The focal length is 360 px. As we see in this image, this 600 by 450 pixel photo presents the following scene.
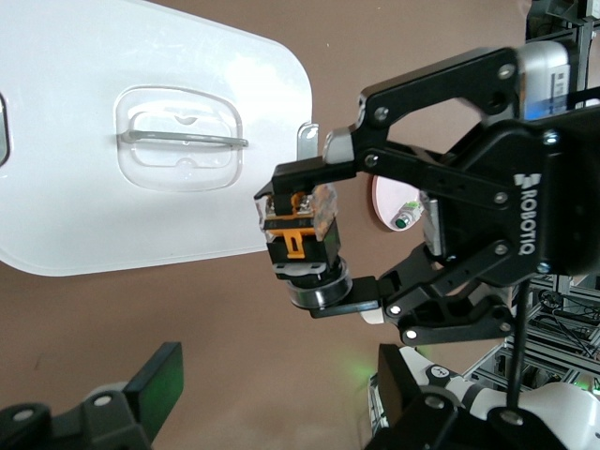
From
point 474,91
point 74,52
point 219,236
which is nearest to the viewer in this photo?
point 474,91

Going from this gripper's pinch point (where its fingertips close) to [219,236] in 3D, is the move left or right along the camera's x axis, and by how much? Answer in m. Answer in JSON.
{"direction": "left", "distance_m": 0.077}

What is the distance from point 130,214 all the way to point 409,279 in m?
0.252

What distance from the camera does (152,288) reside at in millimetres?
496

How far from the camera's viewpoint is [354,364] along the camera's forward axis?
78.8 centimetres

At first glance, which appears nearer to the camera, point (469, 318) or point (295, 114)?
point (469, 318)

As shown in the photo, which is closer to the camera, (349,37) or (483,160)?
(483,160)

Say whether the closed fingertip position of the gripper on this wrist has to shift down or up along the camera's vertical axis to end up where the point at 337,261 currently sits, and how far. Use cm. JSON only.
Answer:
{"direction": "up", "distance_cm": 4.6}

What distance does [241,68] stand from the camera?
37.5cm

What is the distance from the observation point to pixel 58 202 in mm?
288

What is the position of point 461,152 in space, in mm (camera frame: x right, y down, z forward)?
(69, -33, 157)

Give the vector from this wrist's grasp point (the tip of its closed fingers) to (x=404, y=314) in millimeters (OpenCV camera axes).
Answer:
(64, -17, 26)

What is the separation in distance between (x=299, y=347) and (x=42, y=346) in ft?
1.322

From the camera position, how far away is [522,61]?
201 mm

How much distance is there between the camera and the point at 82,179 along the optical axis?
297 millimetres

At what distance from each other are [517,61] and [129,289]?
1.585ft

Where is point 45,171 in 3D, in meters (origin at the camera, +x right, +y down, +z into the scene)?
(-0.201, -0.045, 0.281)

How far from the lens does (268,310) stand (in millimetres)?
624

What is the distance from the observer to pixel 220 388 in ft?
1.919

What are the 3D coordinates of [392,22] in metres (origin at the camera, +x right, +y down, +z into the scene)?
(0.179, -0.415, 0.723)

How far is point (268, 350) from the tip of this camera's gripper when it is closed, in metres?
0.497

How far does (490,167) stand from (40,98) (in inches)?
12.30

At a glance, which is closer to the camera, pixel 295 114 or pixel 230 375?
pixel 295 114

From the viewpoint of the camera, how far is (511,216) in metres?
0.156

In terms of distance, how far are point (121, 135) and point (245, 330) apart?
0.385 m

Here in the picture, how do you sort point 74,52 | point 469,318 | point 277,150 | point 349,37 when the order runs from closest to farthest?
point 469,318
point 74,52
point 277,150
point 349,37

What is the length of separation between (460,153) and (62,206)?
29.5 centimetres
